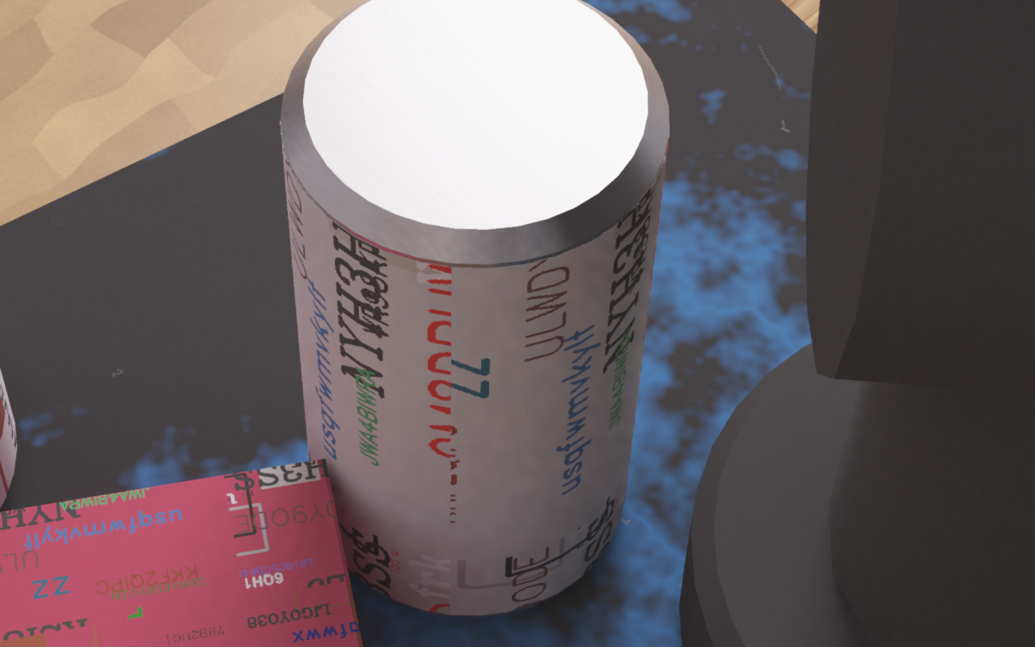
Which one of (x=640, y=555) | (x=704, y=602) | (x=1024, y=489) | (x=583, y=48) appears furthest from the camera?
(x=640, y=555)

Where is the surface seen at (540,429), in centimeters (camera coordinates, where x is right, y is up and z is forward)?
(0.4, -1.9, 39.9)

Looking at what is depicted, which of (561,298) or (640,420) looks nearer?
(561,298)

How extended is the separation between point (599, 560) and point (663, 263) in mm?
81

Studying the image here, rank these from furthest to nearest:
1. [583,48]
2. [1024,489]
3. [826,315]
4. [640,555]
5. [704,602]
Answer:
[640,555] → [704,602] → [583,48] → [1024,489] → [826,315]

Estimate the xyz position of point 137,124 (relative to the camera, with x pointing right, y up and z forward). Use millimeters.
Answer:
(-91, 48, 532)

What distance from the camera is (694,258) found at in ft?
1.676

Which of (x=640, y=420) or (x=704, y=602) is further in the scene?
(x=640, y=420)

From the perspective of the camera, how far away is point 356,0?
22.01 inches

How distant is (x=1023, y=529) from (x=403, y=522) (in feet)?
0.402

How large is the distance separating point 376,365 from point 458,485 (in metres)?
0.035

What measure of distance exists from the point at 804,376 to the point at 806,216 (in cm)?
8.9

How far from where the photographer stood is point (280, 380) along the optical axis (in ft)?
1.598

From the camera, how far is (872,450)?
38.4cm

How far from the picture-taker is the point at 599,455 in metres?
0.421

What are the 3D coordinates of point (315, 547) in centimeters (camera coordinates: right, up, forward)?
(-3.8, -4.2, 41.5)

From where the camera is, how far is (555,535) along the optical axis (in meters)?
0.432

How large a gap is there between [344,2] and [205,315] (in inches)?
4.07

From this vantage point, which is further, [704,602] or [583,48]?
[704,602]

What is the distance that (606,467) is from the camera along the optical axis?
0.428 m

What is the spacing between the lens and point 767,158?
0.530 metres

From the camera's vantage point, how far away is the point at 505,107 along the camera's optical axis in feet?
1.222

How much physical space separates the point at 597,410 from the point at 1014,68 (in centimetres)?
14.6
